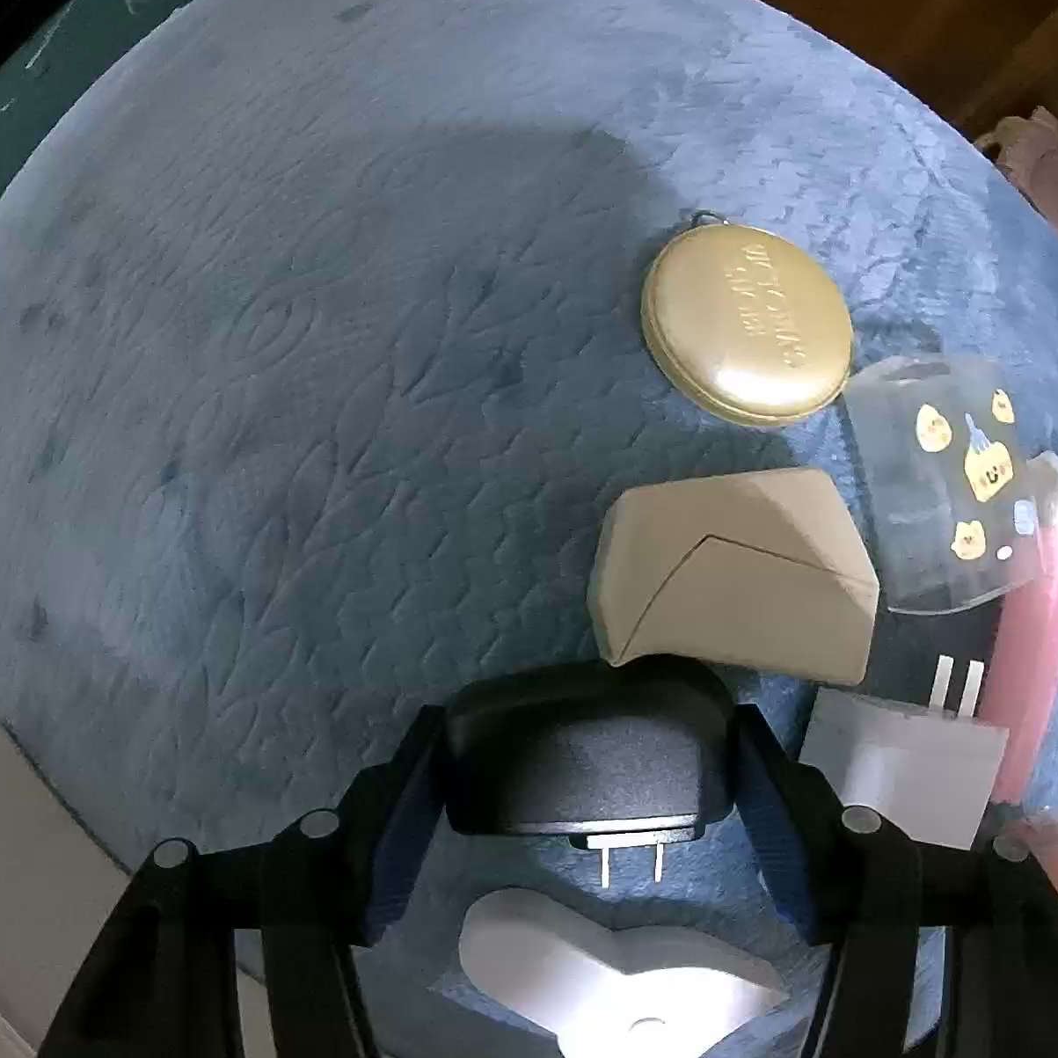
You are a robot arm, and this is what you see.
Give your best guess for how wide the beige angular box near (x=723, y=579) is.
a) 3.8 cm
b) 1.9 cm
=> a)
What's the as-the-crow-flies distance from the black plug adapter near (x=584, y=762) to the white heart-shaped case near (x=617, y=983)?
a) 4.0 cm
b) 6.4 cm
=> b)
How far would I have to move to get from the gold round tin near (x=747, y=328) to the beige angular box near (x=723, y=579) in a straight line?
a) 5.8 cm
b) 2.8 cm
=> a)
